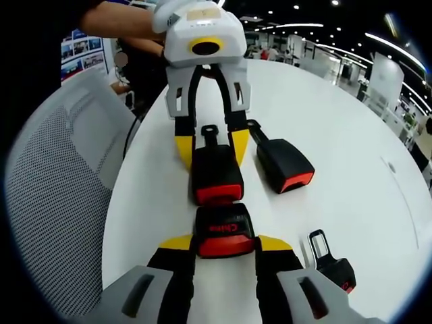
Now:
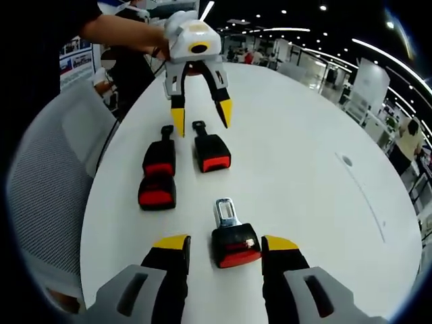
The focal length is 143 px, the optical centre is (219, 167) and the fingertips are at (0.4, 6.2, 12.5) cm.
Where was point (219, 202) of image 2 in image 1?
[311, 235]
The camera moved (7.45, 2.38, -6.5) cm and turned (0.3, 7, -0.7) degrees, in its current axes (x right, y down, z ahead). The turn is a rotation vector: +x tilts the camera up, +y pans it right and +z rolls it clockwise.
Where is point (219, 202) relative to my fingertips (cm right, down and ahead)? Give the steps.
Same point in image 1: (311, 235)
Lens distortion: too large to triangulate
Depth: about 18.7 cm
Right of the camera = (x - centre x) * depth / focal length = (219 - 219) * 18.7 / 143 = 0.0 cm
Down from the camera = (y - centre y) * depth / focal length = (202 - 167) * 18.7 / 143 = 4.6 cm
From the fingertips = (right, down, depth) - fingertips = (0.0, 4.6, 18.7) - (0.4, 6.2, 12.5) = (-0.4, -1.6, 6.2) cm
Between the fingers? no
